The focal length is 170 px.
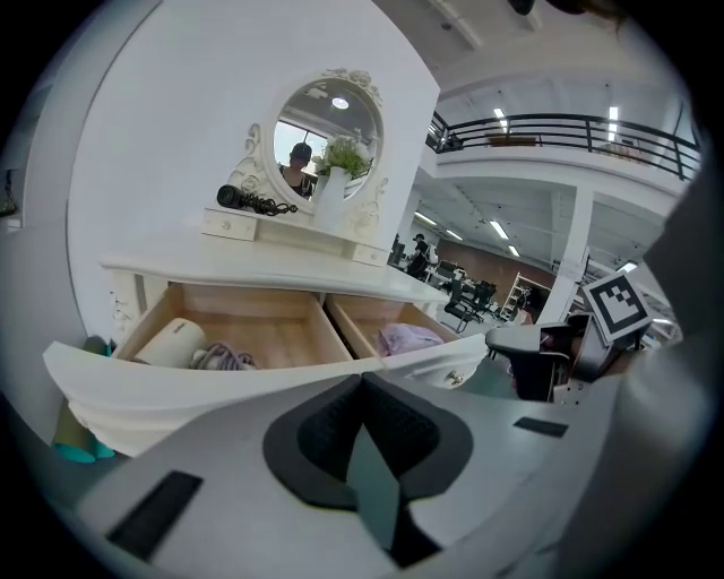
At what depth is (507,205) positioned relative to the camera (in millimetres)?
2722

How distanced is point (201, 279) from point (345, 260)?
49.6 centimetres

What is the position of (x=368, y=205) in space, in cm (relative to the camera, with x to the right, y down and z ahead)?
(3.7, -37.4, 73.9)

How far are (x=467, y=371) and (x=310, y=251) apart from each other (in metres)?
0.623

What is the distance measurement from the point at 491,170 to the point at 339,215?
279.4cm

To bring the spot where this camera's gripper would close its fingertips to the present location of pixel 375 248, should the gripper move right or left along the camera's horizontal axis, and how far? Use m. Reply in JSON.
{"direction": "right", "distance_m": 0.055}

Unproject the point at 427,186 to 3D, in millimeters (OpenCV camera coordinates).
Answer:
(1593, -2395, 3567)

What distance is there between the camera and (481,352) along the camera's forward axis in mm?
352

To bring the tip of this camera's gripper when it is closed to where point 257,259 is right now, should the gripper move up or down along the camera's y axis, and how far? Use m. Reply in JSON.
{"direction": "up", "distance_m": 0.114}

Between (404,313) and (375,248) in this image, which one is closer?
(404,313)

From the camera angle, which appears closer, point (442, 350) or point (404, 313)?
point (442, 350)

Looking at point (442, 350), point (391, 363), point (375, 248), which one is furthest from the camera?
point (375, 248)

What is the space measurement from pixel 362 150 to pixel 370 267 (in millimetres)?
432

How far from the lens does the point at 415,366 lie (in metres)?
0.237

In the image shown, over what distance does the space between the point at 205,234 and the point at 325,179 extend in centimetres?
49.3

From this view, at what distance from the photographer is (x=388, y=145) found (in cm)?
66.0

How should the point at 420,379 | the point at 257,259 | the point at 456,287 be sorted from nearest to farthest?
the point at 420,379
the point at 257,259
the point at 456,287

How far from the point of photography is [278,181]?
53.2 centimetres

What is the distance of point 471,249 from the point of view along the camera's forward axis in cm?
478.4

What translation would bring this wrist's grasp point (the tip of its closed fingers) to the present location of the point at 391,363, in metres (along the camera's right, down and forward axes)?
(0.035, 0.050, 0.104)

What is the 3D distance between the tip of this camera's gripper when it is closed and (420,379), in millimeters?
197

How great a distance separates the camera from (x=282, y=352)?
29.9 centimetres

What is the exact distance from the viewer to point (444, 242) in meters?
5.178

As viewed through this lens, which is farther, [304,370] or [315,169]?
[315,169]

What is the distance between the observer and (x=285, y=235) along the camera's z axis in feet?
1.985

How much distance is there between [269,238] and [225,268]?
0.380 metres

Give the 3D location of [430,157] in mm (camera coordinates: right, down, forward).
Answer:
(1291, -2367, 2565)
